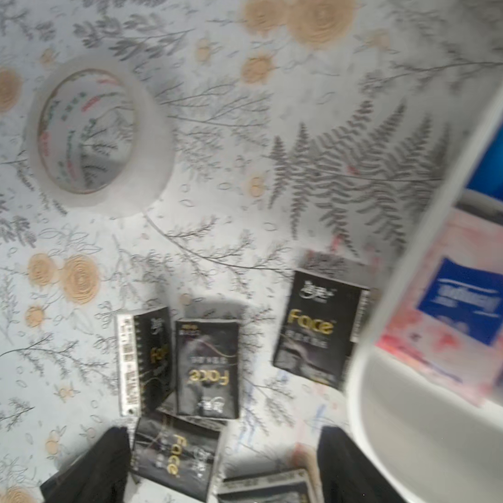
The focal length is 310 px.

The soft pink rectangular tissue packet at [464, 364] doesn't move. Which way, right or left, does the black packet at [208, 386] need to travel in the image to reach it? right
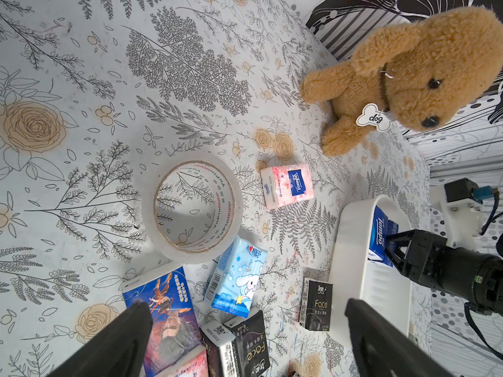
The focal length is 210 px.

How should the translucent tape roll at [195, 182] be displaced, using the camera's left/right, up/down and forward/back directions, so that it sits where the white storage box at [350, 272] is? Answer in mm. right by 215, down by 124, forward by 73
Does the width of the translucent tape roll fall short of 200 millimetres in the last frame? Yes
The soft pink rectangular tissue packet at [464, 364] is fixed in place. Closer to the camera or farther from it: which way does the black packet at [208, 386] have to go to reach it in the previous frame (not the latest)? closer
